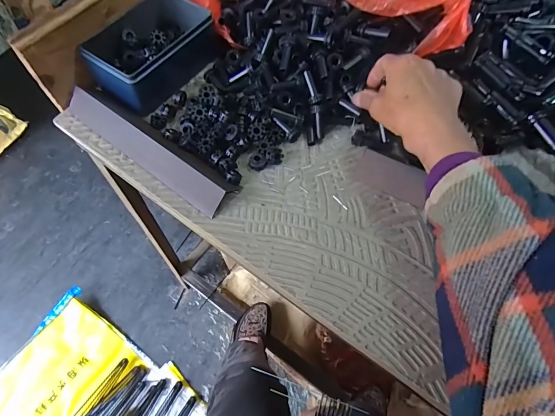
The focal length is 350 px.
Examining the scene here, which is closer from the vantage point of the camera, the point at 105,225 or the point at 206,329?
the point at 206,329

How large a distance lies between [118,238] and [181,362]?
0.492m

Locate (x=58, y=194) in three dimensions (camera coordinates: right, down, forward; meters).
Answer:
(-0.881, -0.054, 1.315)

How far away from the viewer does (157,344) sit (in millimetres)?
1041

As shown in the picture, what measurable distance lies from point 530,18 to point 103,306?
1.214 m

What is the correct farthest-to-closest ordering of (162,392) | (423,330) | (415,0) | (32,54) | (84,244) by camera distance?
(84,244)
(162,392)
(415,0)
(32,54)
(423,330)

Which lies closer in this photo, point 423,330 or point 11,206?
point 423,330

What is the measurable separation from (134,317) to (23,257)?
1.637ft

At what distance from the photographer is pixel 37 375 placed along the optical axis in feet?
3.243

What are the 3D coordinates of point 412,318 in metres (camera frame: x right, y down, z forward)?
(0.119, 0.099, 0.324)

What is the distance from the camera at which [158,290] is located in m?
1.133

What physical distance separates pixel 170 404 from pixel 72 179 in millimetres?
947

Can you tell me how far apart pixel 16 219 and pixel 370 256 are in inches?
58.56

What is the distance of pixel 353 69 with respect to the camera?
0.411 m

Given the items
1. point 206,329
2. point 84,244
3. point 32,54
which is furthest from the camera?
point 84,244

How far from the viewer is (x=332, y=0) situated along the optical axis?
426 mm

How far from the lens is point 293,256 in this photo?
13.55 inches

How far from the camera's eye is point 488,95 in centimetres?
42.6

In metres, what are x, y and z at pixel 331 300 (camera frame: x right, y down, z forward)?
(0.048, 0.085, 0.326)

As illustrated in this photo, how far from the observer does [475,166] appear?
0.280m

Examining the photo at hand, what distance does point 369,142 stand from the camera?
15.87 inches

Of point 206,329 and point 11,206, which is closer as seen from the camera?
point 206,329

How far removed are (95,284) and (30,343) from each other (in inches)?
9.74
